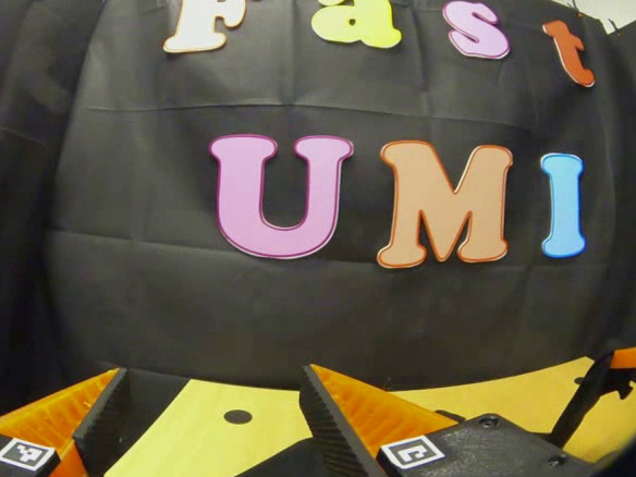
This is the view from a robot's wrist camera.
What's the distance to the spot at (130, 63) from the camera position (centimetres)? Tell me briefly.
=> The spot at (130, 63) sits about 71.3cm away.
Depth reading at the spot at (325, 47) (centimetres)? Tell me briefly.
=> Its depth is about 71.2cm.
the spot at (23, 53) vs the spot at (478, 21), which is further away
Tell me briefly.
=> The spot at (478, 21), it's more distant.
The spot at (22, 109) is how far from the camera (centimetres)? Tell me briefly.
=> Close to 47.5cm.
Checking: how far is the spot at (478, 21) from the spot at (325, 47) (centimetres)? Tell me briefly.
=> Somewhere around 47.3cm.
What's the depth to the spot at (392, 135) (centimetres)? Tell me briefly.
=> Somewhere near 71.7cm.
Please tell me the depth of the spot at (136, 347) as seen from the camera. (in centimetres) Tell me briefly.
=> I'd estimate 68.0cm.
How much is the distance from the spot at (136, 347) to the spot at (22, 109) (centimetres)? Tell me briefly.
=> About 67.3cm apart.
